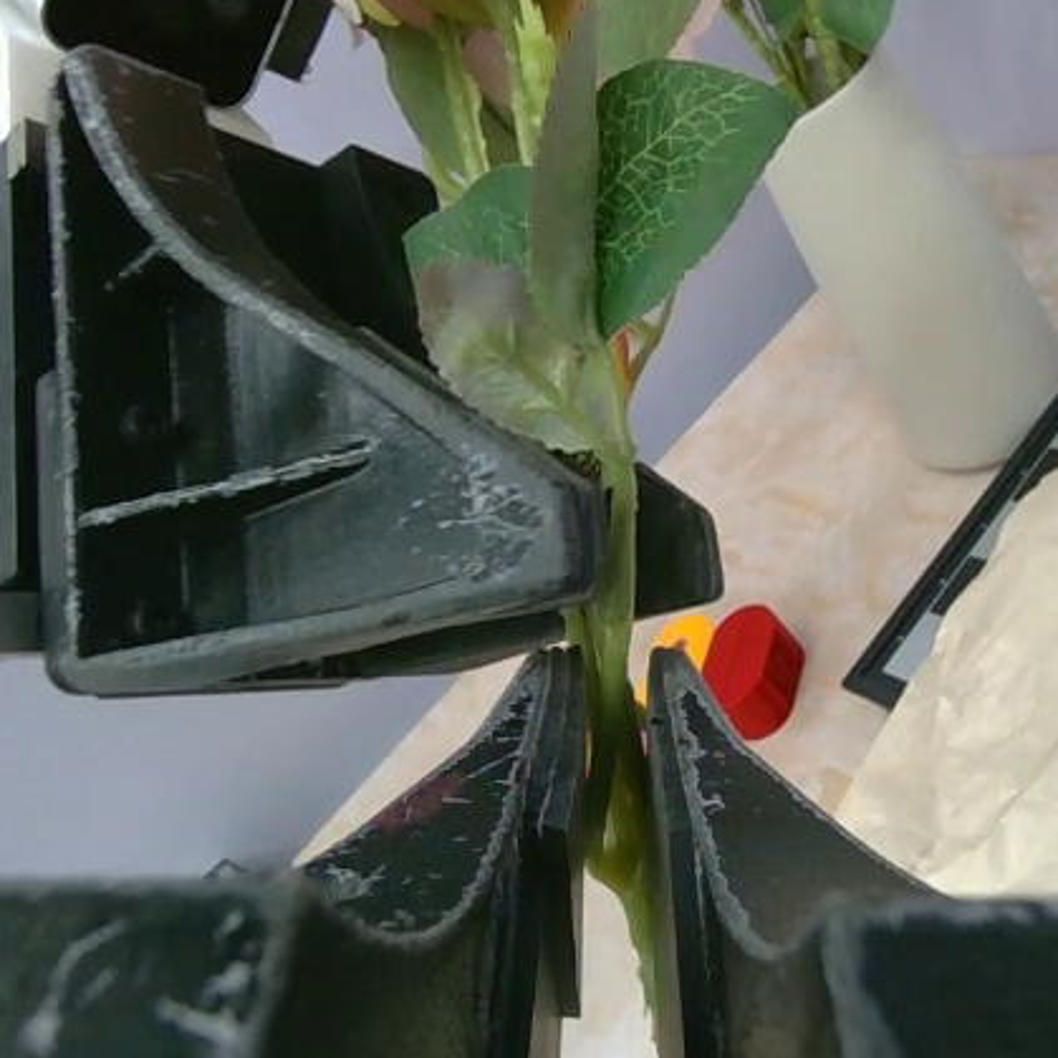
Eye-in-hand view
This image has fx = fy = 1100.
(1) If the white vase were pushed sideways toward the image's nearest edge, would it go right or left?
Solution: right
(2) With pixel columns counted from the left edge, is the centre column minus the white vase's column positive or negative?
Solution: negative
